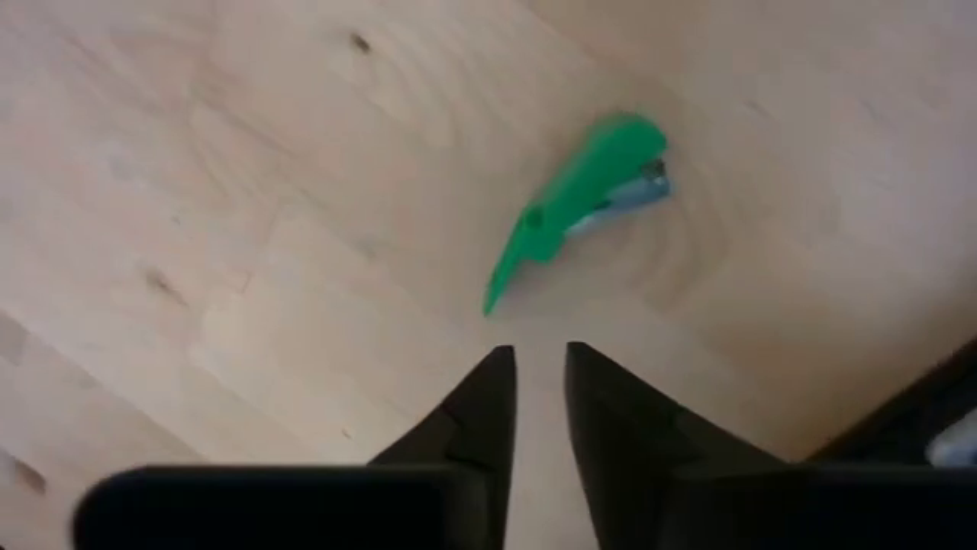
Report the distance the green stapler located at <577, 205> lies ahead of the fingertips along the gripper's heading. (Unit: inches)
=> 1.8 inches
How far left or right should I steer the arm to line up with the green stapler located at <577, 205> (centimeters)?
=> 1.5 centimeters right
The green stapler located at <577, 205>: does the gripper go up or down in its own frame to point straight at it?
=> up
